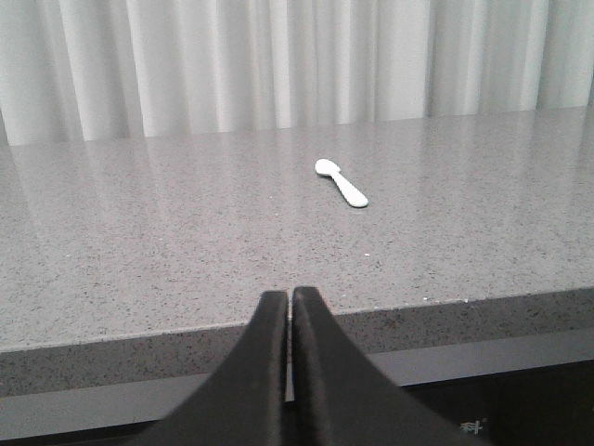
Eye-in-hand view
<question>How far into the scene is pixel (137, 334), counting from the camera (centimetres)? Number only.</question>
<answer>32.1</answer>
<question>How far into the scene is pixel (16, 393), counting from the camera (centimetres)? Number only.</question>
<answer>32.6</answer>
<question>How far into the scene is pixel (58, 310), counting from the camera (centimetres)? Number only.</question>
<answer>35.2</answer>
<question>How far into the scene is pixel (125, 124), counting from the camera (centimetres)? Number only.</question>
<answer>94.2</answer>
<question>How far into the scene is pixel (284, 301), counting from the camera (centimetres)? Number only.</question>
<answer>11.1</answer>
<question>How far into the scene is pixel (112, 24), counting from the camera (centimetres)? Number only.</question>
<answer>87.8</answer>
